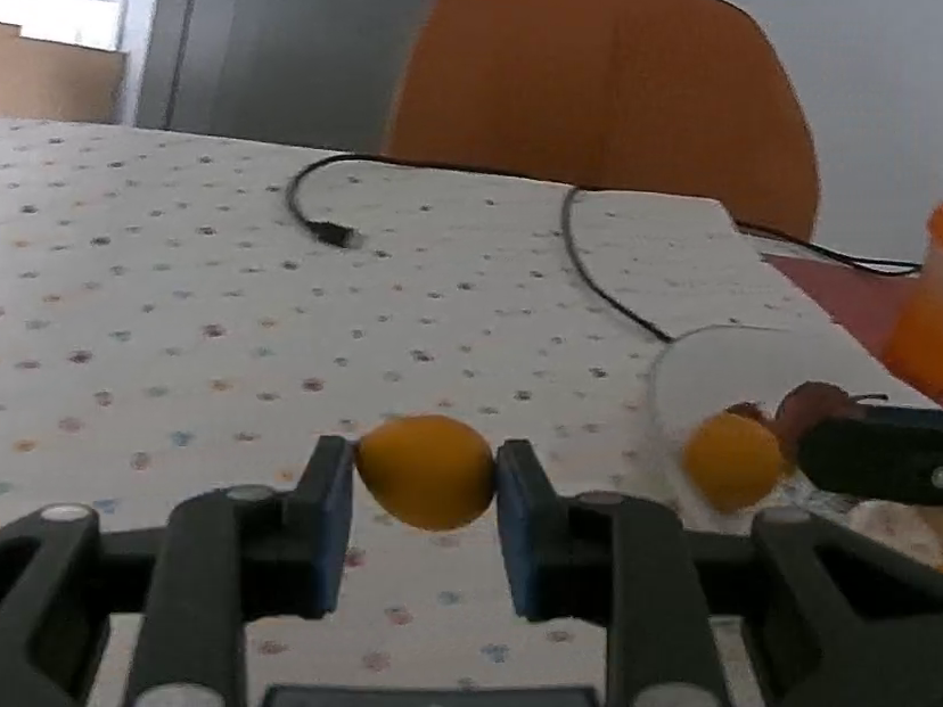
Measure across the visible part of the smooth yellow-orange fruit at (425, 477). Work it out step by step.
Real span ≈ 2.2 cm
Opposite edges: (425, 416), (425, 529)
Span in pixels = 529 - 416 = 113 px
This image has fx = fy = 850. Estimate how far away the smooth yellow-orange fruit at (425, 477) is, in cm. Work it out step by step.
Depth = focal length * real span / span in pixels = 850 * 2.2 / 113 = 16.5 cm
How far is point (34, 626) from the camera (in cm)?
6.7
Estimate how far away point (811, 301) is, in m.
0.546
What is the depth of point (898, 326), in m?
0.533
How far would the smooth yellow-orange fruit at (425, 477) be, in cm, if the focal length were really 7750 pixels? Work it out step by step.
Depth = focal length * real span / span in pixels = 7750 * 2.2 / 113 = 150.9 cm
